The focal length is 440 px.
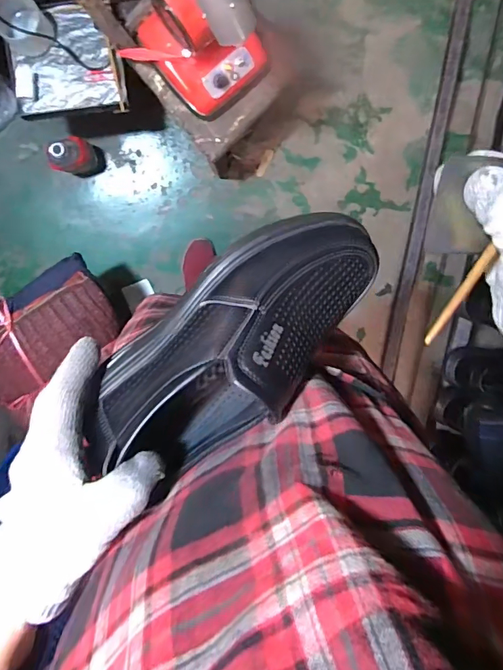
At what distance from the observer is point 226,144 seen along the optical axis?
2.987 ft

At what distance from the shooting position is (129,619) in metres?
0.223

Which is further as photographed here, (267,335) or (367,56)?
(367,56)

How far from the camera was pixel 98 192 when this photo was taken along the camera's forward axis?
1209mm

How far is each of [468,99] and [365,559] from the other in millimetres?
1516

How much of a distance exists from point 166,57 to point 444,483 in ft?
2.799

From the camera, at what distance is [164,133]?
1.184 metres

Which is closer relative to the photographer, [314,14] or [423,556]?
[423,556]

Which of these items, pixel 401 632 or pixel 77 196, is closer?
pixel 401 632

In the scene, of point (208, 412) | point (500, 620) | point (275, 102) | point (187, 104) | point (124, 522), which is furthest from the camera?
point (275, 102)

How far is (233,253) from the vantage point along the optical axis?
0.327 meters

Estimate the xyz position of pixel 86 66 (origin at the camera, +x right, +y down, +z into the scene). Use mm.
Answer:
(-361, -587, 873)

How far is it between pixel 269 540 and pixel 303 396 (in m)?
0.119

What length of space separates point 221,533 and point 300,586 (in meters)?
0.061

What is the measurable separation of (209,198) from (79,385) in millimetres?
1048

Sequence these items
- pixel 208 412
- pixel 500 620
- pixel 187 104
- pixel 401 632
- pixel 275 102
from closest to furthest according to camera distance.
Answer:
pixel 401 632 < pixel 500 620 < pixel 208 412 < pixel 187 104 < pixel 275 102

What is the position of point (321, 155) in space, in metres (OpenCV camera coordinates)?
(0.210, -0.547, 1.264)

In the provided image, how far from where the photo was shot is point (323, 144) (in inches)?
49.25

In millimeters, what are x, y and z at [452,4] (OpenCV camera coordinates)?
(603, -993, 1196)

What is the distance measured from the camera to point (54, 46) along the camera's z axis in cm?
85.6

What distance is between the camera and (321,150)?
1.259 metres

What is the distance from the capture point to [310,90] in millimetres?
1196

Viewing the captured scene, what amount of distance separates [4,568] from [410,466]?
10.01 inches
